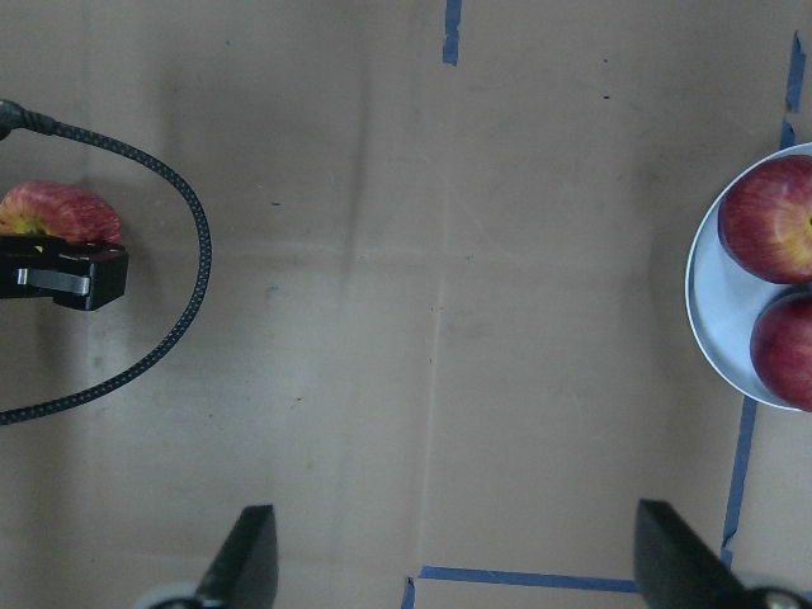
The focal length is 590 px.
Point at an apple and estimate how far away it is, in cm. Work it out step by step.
Position in the image: (765, 209)
Endpoints: (765, 161), (765, 279)
Size in the image = 279 - 161 = 118 px
Actual size ≈ 7.3 cm
Distance from the camera = focal length · actual size / size in the image = 590 · 7.3 / 118 = 36.5 cm
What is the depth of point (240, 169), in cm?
41.1
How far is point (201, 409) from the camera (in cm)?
43.6
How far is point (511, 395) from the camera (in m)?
0.43
